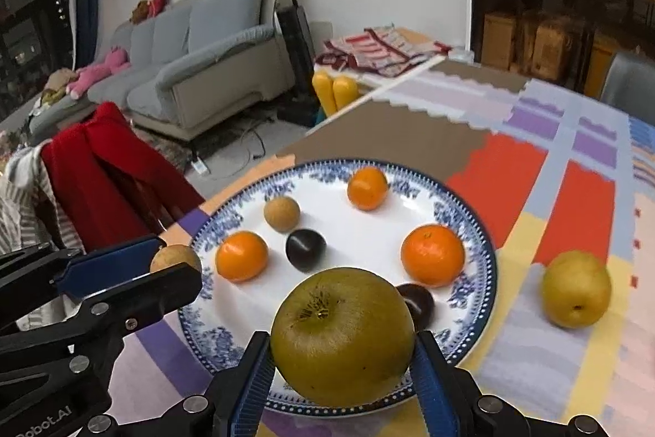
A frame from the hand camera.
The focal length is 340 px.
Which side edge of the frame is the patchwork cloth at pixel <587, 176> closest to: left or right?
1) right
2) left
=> 1)
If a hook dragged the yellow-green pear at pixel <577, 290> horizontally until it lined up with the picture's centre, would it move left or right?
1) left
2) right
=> 1)
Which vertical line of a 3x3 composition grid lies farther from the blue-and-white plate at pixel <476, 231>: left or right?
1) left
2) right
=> 1)
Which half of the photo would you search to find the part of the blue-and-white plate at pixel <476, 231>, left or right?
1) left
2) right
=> 2)
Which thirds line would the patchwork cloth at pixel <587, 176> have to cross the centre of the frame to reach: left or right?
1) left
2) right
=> 1)
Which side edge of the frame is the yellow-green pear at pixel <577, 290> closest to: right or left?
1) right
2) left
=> 1)
